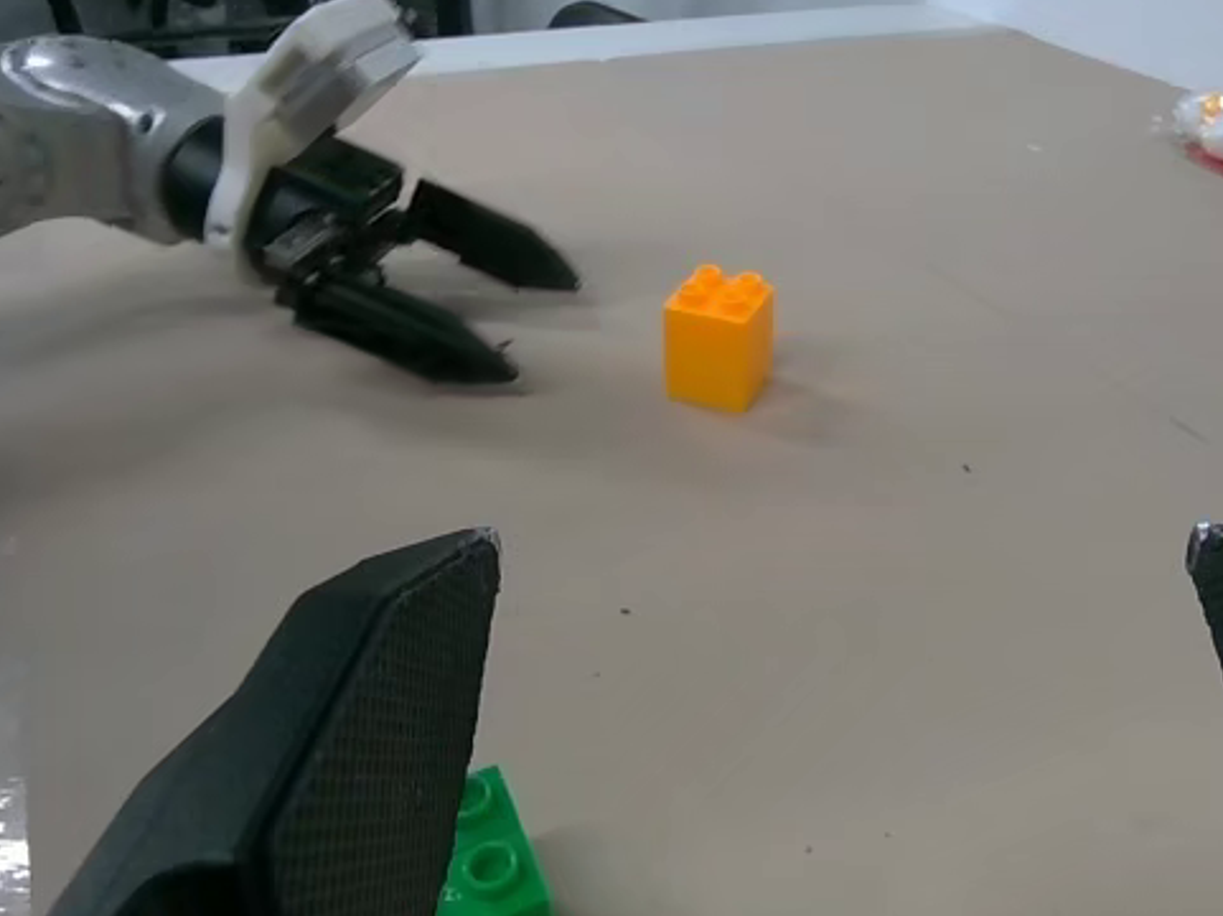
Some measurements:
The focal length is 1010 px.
Verify: width of the yellow-orange cube > 70 millimetres? Format: JSON
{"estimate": false}

How far away from the viewer does the yellow-orange cube sit? I need it in millimeters. Format: JSON
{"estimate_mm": 328}

